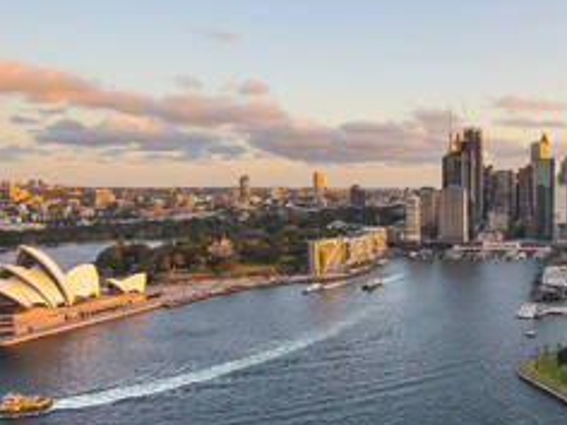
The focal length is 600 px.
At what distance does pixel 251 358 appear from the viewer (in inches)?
1958

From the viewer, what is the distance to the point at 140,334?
61.8 meters

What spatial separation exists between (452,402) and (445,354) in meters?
10.3

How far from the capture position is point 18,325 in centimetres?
6397

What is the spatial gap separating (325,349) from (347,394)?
11.1 m

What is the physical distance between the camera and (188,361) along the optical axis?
5045 cm

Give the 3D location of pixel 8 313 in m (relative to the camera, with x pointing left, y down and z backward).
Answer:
(21.00, 9.09, -64.79)

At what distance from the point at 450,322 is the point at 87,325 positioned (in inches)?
1338

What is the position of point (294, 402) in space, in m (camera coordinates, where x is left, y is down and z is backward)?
(-1.37, 11.85, -39.18)

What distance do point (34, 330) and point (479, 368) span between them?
133ft

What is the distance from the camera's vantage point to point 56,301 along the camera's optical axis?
224ft

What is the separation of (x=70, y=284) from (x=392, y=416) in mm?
43032

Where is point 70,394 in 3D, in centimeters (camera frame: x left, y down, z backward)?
(1168, 1177, -4552)

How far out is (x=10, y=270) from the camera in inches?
2695

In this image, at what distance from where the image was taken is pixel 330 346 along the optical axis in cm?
5130

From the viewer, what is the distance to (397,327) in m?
56.6

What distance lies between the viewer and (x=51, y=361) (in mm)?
55146
